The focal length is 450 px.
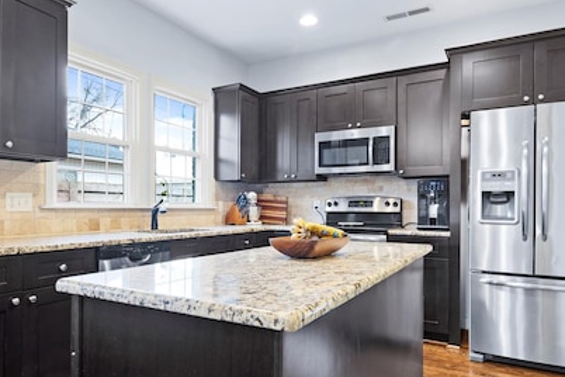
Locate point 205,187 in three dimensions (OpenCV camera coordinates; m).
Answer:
(-0.84, -0.01, 4.79)

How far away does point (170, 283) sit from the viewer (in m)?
1.17

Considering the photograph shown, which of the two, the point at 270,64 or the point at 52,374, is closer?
the point at 52,374

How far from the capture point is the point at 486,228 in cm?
365

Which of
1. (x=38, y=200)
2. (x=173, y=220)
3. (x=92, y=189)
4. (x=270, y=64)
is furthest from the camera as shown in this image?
(x=270, y=64)

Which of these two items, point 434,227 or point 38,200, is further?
point 434,227

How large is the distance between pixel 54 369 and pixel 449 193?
345cm

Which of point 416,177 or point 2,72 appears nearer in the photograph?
point 2,72

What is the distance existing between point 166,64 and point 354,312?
3481mm

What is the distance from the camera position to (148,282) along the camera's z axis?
118 centimetres

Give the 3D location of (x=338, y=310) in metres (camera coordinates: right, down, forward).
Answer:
(0.15, 0.34, 1.26)

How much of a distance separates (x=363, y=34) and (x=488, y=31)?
1.13 m

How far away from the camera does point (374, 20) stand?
4420mm

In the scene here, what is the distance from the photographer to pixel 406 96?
4456 millimetres

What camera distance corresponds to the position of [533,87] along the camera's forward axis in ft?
12.0

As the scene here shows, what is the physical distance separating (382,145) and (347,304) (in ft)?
11.0

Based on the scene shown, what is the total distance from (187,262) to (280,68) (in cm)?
424

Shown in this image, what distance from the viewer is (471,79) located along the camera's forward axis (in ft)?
12.7

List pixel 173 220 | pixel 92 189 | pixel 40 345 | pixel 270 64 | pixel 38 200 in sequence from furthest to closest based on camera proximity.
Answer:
pixel 270 64
pixel 173 220
pixel 92 189
pixel 38 200
pixel 40 345

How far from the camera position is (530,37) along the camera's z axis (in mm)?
3690

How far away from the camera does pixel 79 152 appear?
131 inches

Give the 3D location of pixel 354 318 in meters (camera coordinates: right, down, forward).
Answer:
(0.22, 0.40, 1.41)

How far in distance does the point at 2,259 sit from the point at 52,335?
1.66ft
